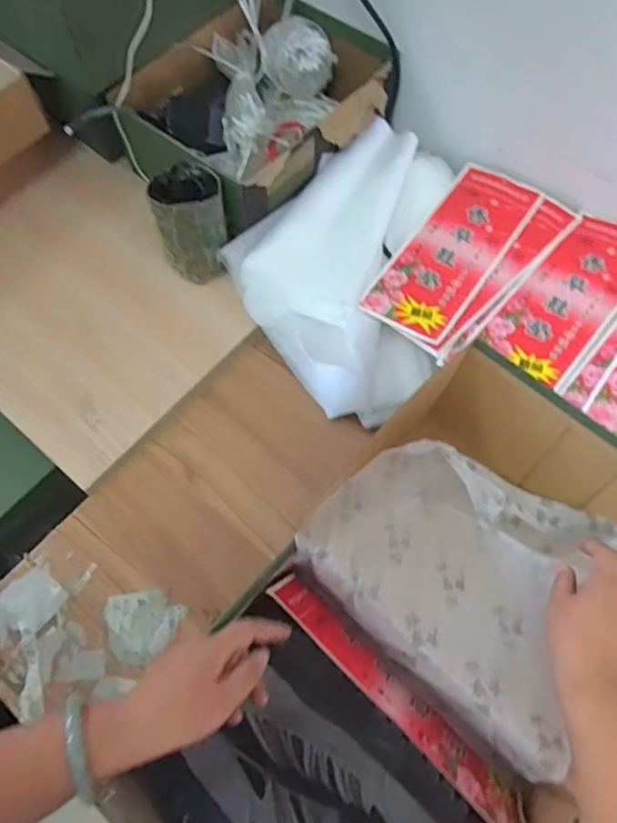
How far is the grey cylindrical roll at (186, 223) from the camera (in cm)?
76.7
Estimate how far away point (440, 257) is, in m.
0.781
